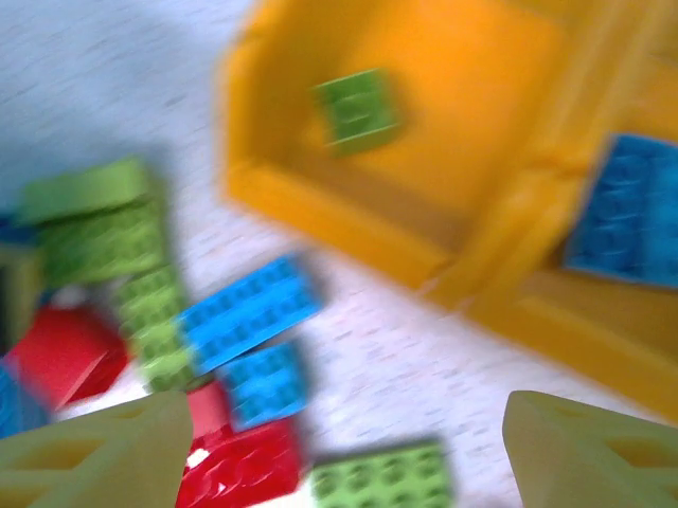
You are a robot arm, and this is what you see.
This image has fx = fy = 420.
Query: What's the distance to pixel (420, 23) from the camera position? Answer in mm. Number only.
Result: 224
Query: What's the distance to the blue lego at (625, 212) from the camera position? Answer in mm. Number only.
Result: 180
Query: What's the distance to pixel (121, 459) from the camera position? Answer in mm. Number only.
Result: 66
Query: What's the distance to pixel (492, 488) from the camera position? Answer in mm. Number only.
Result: 194
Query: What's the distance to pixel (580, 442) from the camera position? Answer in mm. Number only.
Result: 66
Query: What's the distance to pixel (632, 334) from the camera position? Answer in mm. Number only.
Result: 195
